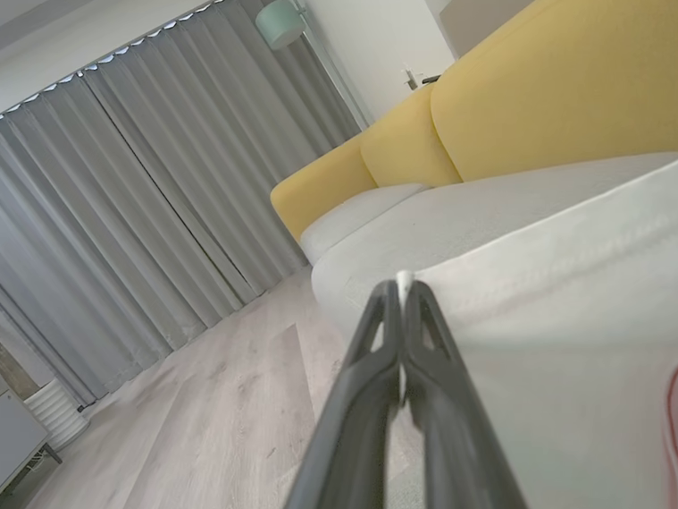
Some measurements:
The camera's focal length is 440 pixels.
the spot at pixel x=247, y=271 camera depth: 3.52m
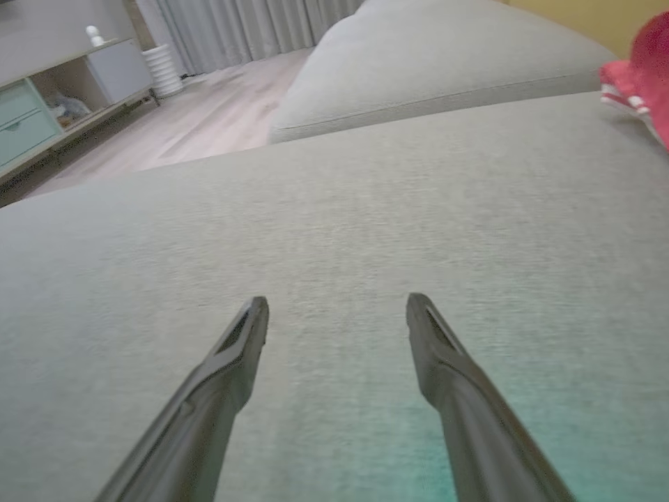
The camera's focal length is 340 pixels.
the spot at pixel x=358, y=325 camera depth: 0.14m
